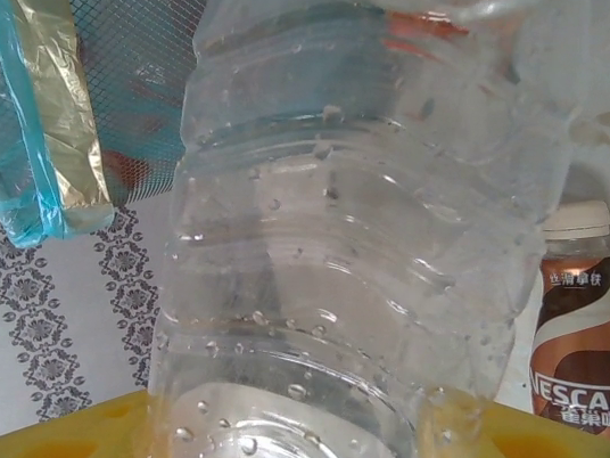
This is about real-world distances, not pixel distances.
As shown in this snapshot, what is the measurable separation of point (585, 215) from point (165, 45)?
0.227 m

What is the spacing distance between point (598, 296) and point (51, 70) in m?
0.276

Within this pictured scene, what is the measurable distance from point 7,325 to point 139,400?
62.9 centimetres

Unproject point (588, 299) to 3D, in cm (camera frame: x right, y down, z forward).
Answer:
(14.4, 3.6, 23.0)

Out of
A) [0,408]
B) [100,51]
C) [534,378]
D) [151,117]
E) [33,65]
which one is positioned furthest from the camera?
[0,408]

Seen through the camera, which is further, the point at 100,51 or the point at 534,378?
the point at 534,378

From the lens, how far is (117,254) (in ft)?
2.129

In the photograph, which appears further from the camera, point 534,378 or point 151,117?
point 534,378

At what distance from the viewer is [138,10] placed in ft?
0.672

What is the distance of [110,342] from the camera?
645 millimetres

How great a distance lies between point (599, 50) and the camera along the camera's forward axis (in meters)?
0.229

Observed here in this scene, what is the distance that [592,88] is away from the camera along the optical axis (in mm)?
236

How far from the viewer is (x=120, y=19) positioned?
7.91 inches

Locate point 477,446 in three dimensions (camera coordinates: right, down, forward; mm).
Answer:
(26, 33, 67)

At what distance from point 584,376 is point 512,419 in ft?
0.613

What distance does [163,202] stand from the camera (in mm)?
679

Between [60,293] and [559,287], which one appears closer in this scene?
[559,287]

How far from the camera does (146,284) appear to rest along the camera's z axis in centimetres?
66.8

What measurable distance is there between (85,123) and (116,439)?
16.6 cm

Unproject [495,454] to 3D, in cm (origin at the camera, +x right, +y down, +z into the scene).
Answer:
(2.8, 3.3, 6.6)

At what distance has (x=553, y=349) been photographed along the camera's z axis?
0.236m

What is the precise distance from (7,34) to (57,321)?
539 millimetres

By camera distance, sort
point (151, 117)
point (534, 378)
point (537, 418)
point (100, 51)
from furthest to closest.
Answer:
point (534, 378), point (151, 117), point (100, 51), point (537, 418)
